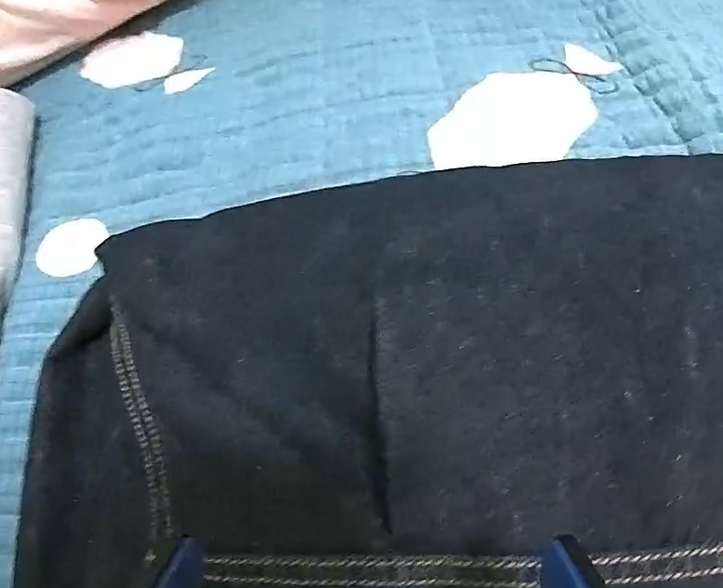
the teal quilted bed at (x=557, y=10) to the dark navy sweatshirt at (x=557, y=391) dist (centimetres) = 23
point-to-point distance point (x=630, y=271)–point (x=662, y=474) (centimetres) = 7
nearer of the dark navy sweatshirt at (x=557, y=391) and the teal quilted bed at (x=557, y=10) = dark navy sweatshirt
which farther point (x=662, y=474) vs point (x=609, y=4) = point (x=609, y=4)
